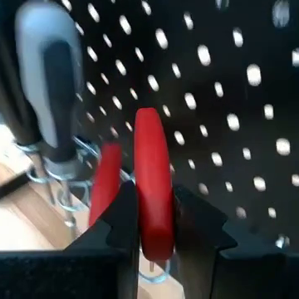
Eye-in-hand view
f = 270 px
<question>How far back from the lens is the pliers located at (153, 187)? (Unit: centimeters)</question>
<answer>9.7 cm.</answer>
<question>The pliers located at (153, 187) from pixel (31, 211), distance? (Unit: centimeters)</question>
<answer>23.8 cm.</answer>
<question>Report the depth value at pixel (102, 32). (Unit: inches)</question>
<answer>6.4 in.</answer>
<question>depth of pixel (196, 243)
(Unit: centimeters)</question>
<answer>7.5 cm.</answer>
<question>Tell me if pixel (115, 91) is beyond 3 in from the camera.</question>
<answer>Yes.</answer>
